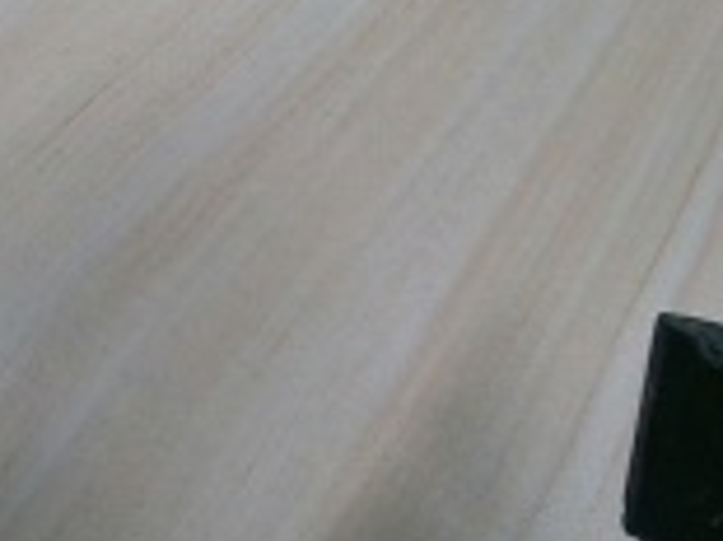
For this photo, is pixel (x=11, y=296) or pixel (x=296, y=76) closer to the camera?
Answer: Pixel (x=11, y=296).
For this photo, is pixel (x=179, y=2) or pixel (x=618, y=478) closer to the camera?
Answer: Pixel (x=618, y=478).
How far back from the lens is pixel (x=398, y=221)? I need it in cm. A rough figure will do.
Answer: Roughly 15 cm.
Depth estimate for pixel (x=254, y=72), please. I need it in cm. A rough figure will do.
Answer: Roughly 15 cm.
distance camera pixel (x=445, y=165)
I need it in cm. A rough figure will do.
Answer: Roughly 15 cm.
